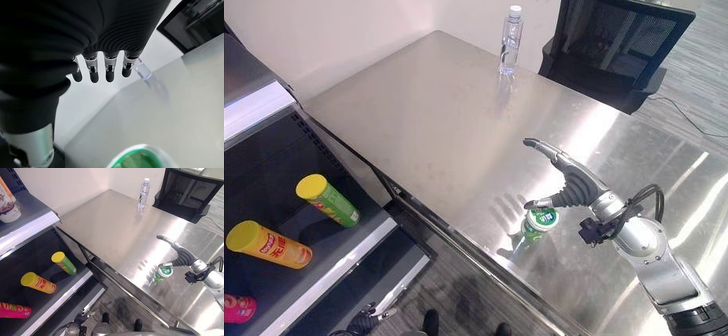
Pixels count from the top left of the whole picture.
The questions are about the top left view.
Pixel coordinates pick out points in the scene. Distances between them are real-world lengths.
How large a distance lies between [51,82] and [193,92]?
29.0 cm

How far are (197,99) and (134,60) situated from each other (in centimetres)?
17.6

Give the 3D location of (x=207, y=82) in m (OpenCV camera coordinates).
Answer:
(0.219, -0.014, 0.240)

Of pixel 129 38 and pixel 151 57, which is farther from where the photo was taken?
pixel 151 57

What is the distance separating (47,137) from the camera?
0.068 m

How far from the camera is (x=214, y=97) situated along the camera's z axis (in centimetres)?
19.7

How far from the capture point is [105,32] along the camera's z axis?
0.231 feet

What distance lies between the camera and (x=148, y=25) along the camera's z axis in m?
0.067

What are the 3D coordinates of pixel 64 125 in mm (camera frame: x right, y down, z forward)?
(-259, 226, 686)

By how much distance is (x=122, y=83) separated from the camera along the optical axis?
0.792 metres

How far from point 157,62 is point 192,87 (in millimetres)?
399

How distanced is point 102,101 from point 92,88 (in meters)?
0.113

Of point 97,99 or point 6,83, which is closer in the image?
point 6,83

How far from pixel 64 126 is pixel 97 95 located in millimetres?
281

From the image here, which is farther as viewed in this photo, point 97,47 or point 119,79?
point 119,79

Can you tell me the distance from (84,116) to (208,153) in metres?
0.656

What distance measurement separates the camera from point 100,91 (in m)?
0.765

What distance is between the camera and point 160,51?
24.80 inches

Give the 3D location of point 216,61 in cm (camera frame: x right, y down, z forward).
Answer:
(28.3, -7.2, 28.3)

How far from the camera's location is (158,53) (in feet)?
2.061

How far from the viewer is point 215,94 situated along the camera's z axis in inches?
7.90

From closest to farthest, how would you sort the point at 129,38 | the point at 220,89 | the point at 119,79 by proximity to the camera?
the point at 129,38
the point at 220,89
the point at 119,79

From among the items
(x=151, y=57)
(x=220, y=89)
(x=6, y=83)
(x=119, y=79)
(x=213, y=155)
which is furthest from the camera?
(x=119, y=79)
